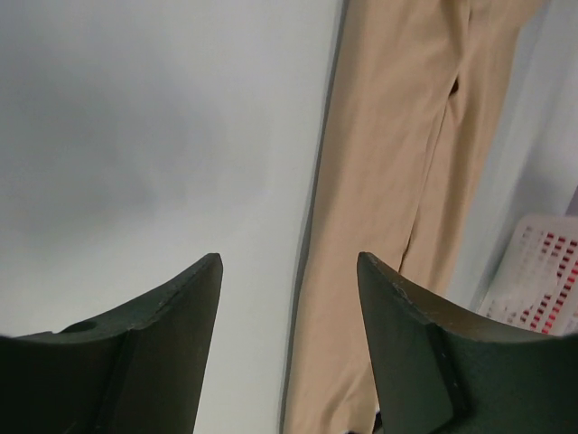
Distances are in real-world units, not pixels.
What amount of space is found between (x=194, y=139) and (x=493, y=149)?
1.097 feet

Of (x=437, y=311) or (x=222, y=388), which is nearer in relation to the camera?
(x=437, y=311)

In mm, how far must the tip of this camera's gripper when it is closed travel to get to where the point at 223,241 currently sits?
53

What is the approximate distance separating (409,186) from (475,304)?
1.072 ft

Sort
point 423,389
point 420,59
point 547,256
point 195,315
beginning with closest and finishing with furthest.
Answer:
point 423,389 → point 195,315 → point 420,59 → point 547,256

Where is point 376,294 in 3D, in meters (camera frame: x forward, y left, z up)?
(0.119, -0.028, -0.027)

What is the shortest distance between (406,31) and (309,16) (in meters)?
0.077

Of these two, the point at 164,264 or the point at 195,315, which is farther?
the point at 164,264

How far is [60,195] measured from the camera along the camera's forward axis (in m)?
0.129

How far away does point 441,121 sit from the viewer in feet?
0.902

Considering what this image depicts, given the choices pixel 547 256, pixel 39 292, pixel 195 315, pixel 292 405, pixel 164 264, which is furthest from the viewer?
pixel 547 256

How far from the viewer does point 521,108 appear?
0.378 metres

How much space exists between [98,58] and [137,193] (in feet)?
0.172

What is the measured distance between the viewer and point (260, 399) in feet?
0.866

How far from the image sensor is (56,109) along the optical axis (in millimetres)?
118

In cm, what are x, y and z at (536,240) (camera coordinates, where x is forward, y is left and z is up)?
(46.5, -32.8, -3.4)

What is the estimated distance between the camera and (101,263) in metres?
0.150

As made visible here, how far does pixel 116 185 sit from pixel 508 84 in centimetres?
34.3

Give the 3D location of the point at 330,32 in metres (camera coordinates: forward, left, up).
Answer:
(0.182, -0.020, 0.095)

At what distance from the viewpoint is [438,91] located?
25.7cm

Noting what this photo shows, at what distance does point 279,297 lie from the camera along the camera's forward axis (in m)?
0.234

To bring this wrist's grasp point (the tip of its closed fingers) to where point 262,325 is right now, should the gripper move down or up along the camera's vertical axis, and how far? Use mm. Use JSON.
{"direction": "down", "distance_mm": 56}

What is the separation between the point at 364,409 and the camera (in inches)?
14.52

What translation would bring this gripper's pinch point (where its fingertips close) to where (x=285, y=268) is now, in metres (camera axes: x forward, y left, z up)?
(0.078, 0.003, -0.017)

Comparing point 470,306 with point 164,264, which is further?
point 470,306

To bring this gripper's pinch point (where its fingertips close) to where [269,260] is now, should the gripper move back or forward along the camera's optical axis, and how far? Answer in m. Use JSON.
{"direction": "forward", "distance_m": 0.066}

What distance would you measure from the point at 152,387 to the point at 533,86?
18.07 inches
